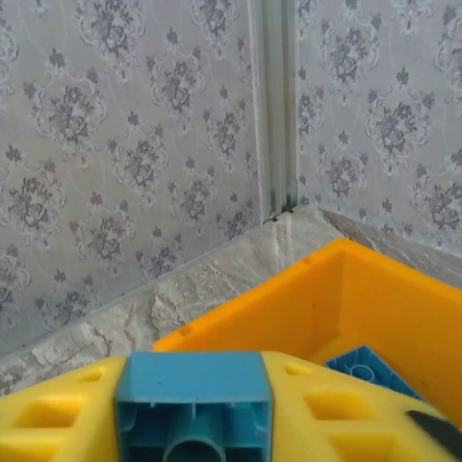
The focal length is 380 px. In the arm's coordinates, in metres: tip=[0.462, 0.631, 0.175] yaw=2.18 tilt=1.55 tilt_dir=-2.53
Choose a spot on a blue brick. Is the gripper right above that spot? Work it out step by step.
Blue brick: pixel (192, 397)
Spot straight below the gripper: (193, 373)
Error right in the picture ≈ 0.001 m
Error up in the picture ≈ -0.016 m
Picture right, in the arm's axes = (cos(yaw), sin(yaw)) = (cos(2.18), sin(2.18)) = (-0.572, 0.820)
Picture up, in the arm's axes = (-sin(yaw), cos(yaw)) = (-0.820, -0.572)
Move = error right · picture right + error up · picture up = 0.001 · (-0.572, 0.820) + (-0.016) · (-0.820, -0.572) = (0.013, 0.010) m
Target = tip + move = (0.462, 0.631) + (0.013, 0.010) = (0.475, 0.641) m
Distance to move = √(0.013² + 0.010²) = 0.016 m
Lined up (within 0.02 m)? 0.016 < 0.02, so yes
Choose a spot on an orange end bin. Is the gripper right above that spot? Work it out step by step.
Orange end bin: pixel (400, 307)
Spot straight below the gripper: (193, 373)
Error right in the picture ≈ 0.111 m
Error up in the picture ≈ 0.104 m
Picture right, in the arm's axes = (cos(yaw), sin(yaw)) = (cos(2.18), sin(2.18)) = (-0.572, 0.820)
Picture up, in the arm's axes = (-sin(yaw), cos(yaw)) = (-0.820, -0.572)
Move = error right · picture right + error up · picture up = 0.111 · (-0.572, 0.820) + 0.104 · (-0.820, -0.572) = (-0.149, 0.032) m
Target = tip + move = (0.462, 0.631) + (-0.149, 0.032) = (0.313, 0.663) m
Distance to move = √((-0.149)² + 0.032²) = 0.152 m
Lined up (within 0.02 m)? 0.152 ≥ 0.02, so no
